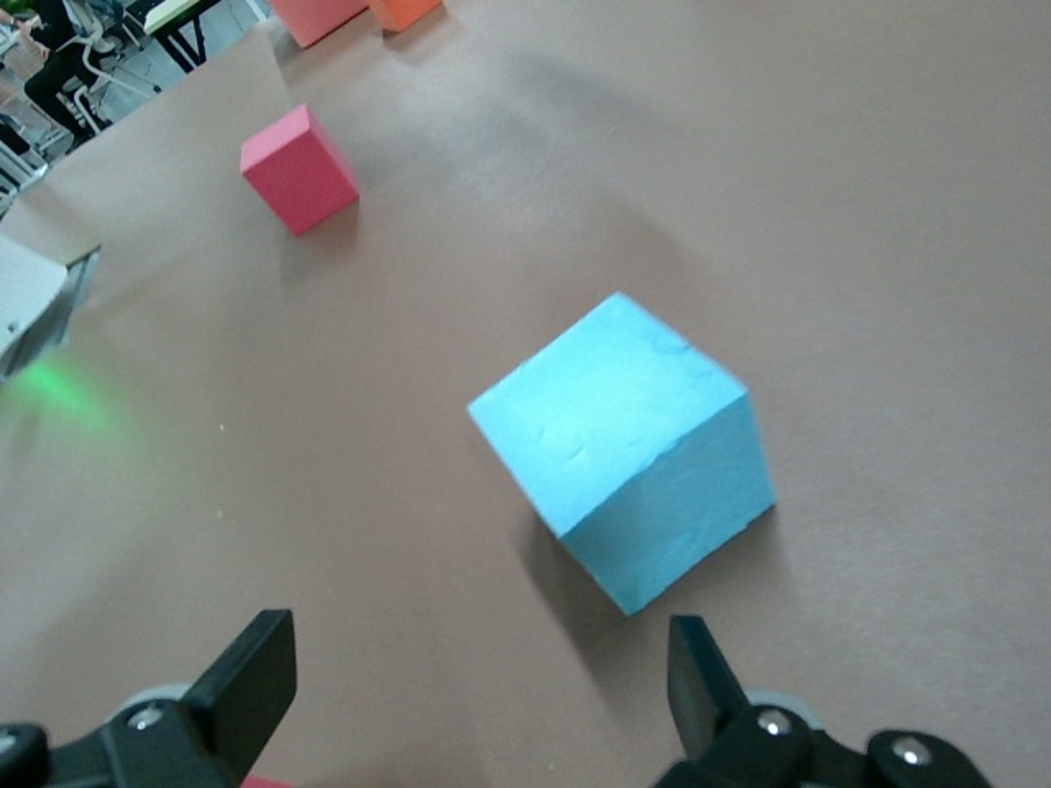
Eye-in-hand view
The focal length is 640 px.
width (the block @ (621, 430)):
6.0 centimeters
